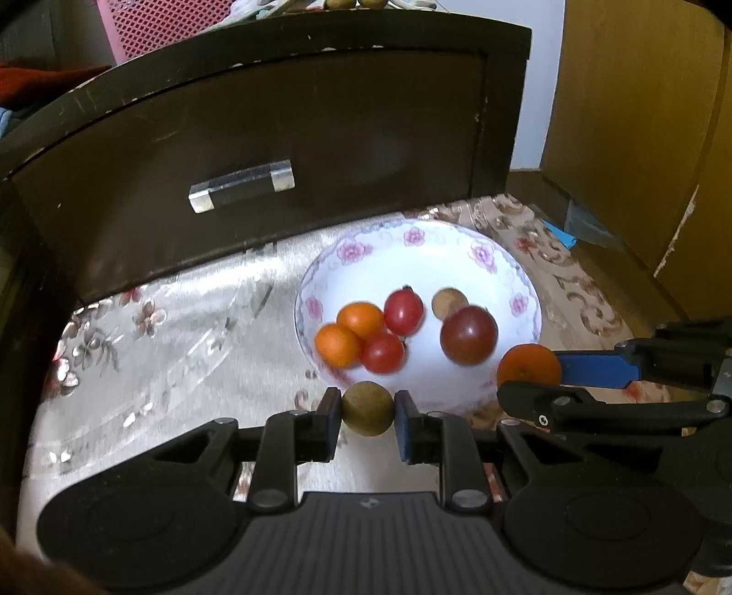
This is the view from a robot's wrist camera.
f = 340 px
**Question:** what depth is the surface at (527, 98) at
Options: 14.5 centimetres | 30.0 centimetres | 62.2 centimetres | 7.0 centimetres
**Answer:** 62.2 centimetres

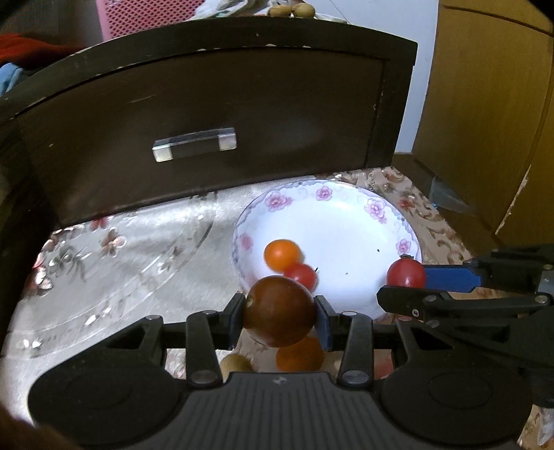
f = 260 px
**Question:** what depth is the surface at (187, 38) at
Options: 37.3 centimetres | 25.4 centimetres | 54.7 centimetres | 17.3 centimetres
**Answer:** 17.3 centimetres

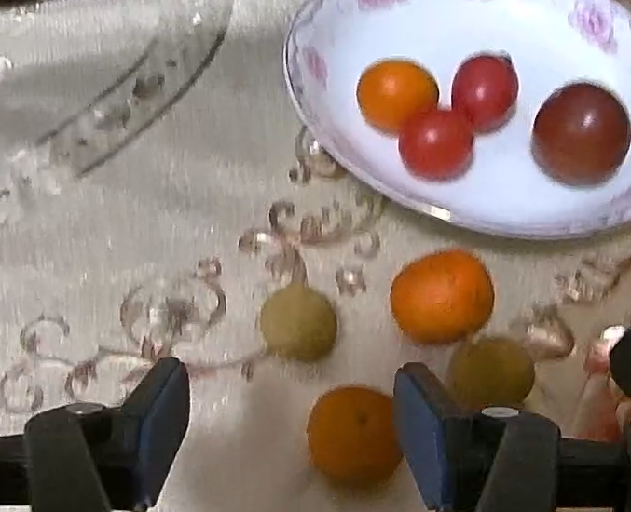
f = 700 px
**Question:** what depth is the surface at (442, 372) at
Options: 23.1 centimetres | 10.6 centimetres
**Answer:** 23.1 centimetres

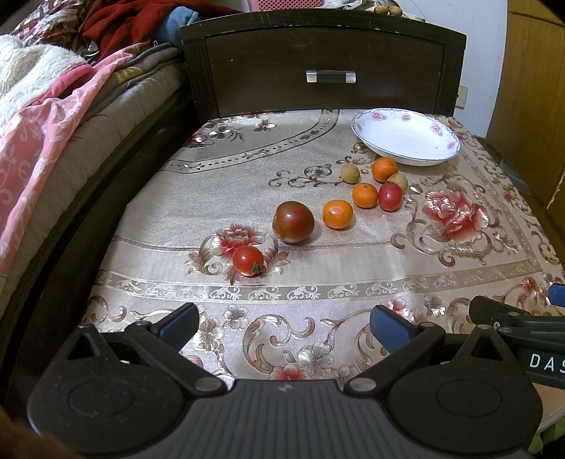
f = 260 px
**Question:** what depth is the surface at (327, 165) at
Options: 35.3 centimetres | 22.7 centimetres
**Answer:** 35.3 centimetres

